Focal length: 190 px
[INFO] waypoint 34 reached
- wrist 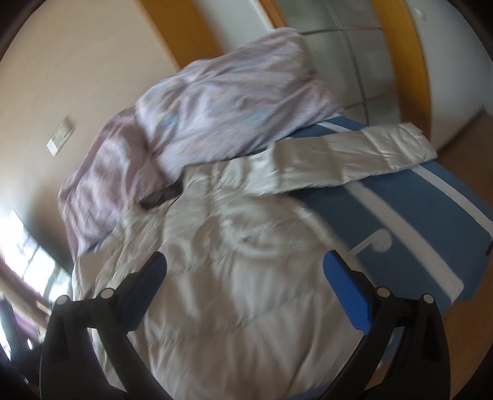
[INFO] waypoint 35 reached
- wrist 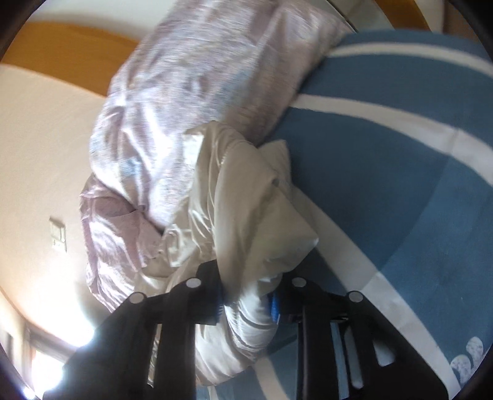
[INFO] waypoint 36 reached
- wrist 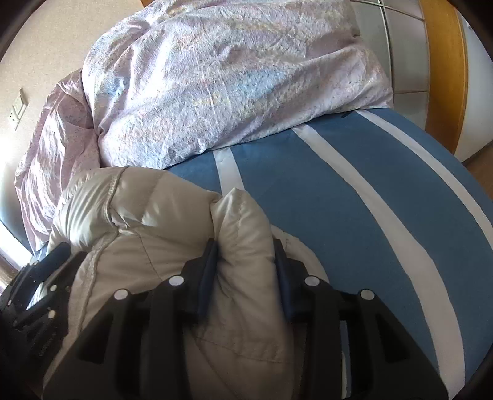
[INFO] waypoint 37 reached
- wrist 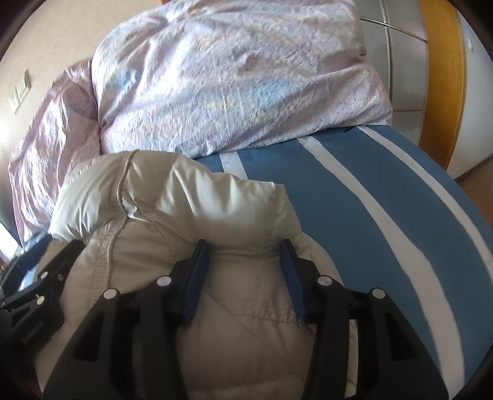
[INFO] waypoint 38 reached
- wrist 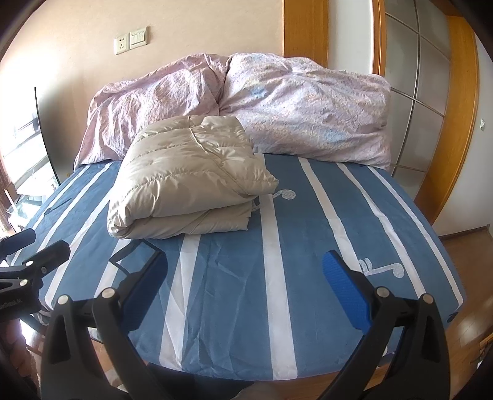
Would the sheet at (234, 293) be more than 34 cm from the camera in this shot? No.
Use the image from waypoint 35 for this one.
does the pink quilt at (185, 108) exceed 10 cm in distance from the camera Yes.
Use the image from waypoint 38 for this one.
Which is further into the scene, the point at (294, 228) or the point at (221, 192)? The point at (294, 228).
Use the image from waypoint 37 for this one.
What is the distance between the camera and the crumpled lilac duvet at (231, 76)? Around 22.1 cm.
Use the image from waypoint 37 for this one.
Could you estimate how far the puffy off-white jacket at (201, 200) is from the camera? Around 11.8 cm.
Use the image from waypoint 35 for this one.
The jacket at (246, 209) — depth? Around 9.8 cm.
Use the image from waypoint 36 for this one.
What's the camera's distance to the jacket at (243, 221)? Around 11.2 cm.
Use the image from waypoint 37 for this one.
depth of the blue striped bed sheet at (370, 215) Around 16.8 cm.
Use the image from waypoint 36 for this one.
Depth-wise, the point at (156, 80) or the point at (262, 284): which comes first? The point at (262, 284).
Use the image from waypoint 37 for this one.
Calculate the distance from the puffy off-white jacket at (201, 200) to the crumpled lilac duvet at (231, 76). Around 20.1 cm.
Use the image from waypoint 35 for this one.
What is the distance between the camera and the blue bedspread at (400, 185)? Around 10.5 cm.
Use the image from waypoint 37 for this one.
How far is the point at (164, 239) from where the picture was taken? Around 11.2 cm.
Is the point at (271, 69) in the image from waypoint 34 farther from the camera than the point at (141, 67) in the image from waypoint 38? No.
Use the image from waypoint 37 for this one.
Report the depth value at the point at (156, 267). Around 10.3 cm.
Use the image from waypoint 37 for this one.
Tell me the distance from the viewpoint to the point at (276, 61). Around 21.9 cm.
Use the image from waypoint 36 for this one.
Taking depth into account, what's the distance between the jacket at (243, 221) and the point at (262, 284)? Around 4.0 cm.
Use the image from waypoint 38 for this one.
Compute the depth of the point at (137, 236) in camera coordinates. Around 27.0 cm.
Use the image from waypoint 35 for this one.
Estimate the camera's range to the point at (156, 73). Around 23.1 cm.
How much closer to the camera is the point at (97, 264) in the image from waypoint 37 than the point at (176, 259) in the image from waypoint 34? 18.8 cm.
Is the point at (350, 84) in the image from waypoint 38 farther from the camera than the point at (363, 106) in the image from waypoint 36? Yes.
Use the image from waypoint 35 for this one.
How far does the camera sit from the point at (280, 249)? Around 8.7 cm.
